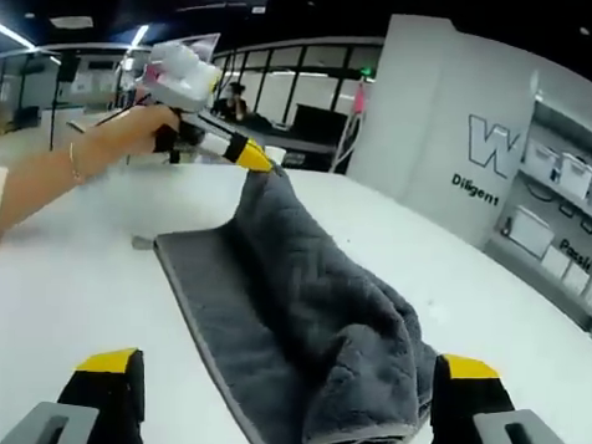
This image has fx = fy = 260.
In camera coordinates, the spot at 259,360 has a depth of 8.0 inches.
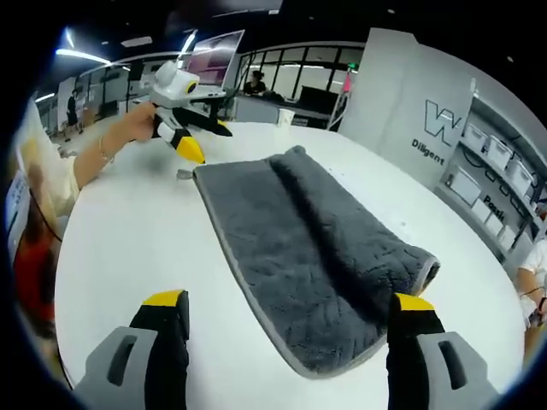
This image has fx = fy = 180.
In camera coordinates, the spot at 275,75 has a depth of 153.3 inches.
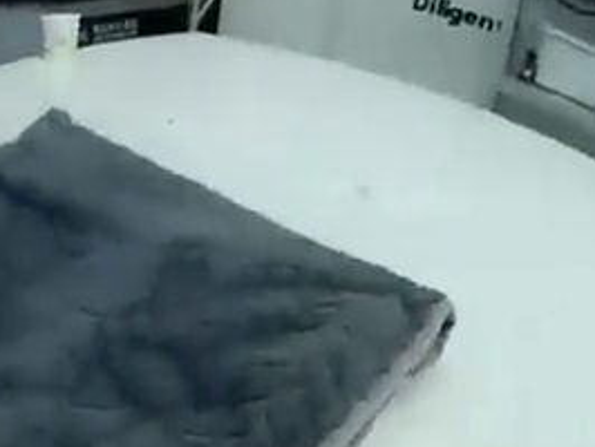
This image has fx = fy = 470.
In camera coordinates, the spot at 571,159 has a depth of 28.9 inches.
